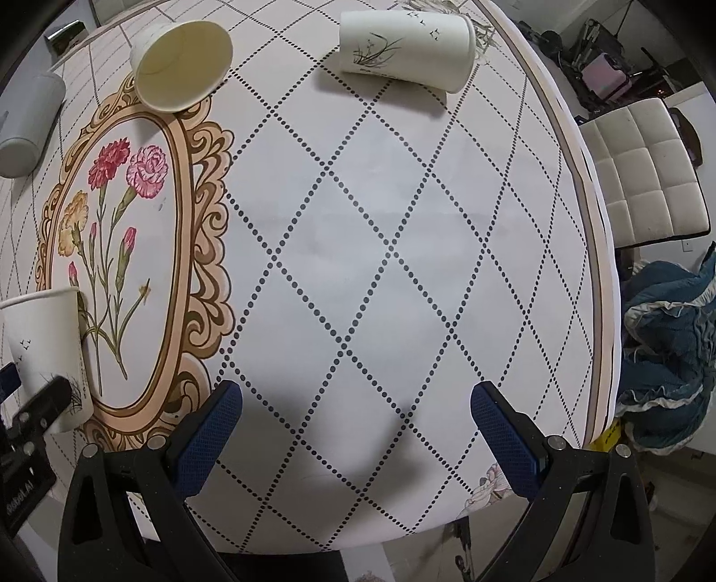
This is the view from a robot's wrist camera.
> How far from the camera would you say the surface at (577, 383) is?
19.0 centimetres
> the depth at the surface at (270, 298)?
15.0 centimetres
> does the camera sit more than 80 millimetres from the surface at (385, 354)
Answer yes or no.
yes
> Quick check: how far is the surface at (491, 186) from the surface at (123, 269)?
26.6 centimetres
